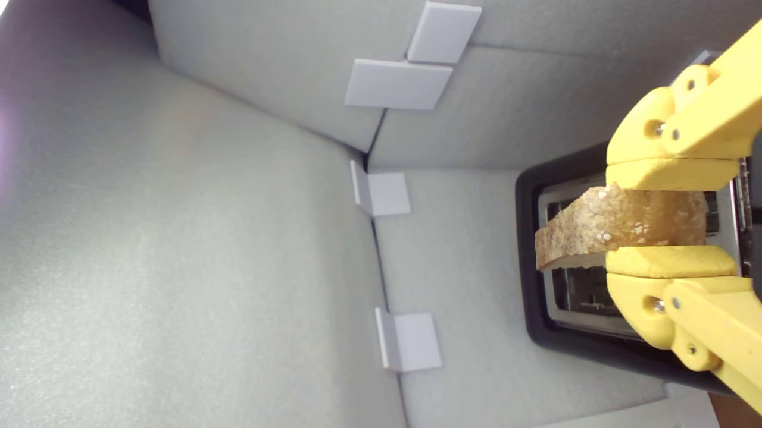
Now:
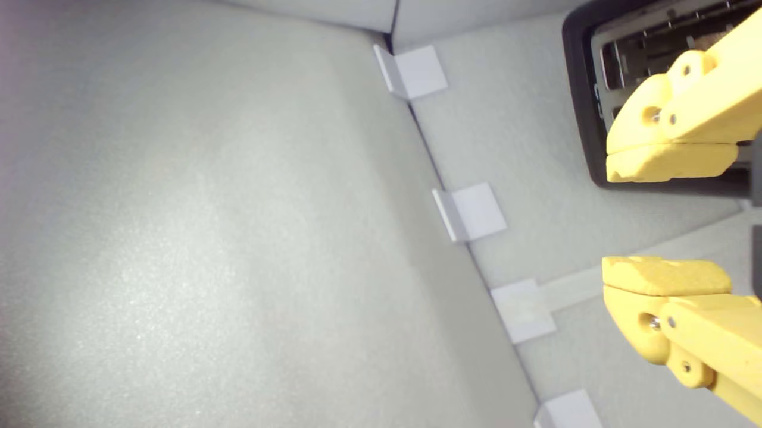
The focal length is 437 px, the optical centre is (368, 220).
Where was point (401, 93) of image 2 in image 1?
[367, 208]
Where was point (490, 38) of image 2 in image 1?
[457, 185]
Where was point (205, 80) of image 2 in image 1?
[183, 152]
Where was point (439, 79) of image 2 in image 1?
[404, 204]
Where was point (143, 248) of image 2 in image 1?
[56, 295]
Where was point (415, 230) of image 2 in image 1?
[348, 344]
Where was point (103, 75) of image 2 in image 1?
[84, 122]
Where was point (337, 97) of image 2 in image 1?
[306, 199]
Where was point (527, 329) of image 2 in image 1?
out of view
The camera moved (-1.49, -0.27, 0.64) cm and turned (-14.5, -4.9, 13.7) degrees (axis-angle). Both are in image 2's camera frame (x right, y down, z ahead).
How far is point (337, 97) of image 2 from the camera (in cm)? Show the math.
Same point in image 1: (306, 199)
Lens distortion: small
Corrected for the turn = (306, 199) rotated by (14.5, 4.9, -13.7) degrees = (325, 98)
Parallax in x = 325 - 337 = -12 px
Pixels from centre = 325 - 368 = -43 px
Depth = (focal length × move right - pixels from centre × move ahead) / parallax = (437 × (-1.49) - (-43) × 0.64) / (-12) = (-651.13 - (-27.52)) / (-12) = -623.61 / (-12) = 52.0 cm
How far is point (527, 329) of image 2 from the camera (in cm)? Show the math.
Same point in image 1: out of view, so can't triangulate
Depth by eye ≈ 55.8 cm
